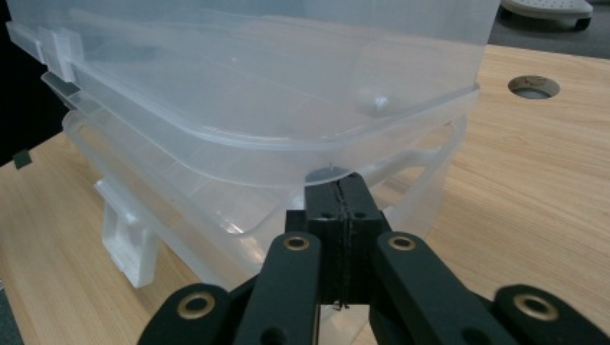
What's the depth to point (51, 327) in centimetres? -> 26.1cm
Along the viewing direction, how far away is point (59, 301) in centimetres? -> 27.7cm
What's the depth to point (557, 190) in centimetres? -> 25.9cm
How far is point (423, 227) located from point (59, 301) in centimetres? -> 32.3cm
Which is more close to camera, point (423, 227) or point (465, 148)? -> Point (423, 227)
